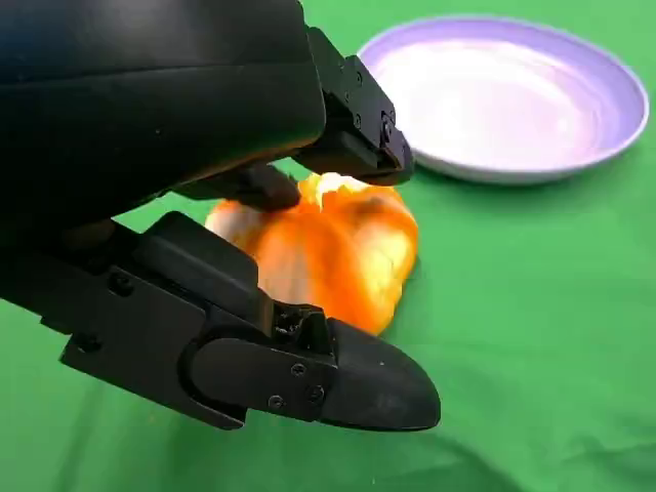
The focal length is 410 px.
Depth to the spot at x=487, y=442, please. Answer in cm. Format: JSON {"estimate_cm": 15.7}
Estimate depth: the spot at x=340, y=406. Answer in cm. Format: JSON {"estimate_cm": 9.5}
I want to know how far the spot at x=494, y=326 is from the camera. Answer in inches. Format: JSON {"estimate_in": 7.4}
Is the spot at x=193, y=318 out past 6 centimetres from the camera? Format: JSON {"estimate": true}
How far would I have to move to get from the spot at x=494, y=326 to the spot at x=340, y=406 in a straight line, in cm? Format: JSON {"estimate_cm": 11.8}
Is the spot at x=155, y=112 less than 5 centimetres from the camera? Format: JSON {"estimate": false}
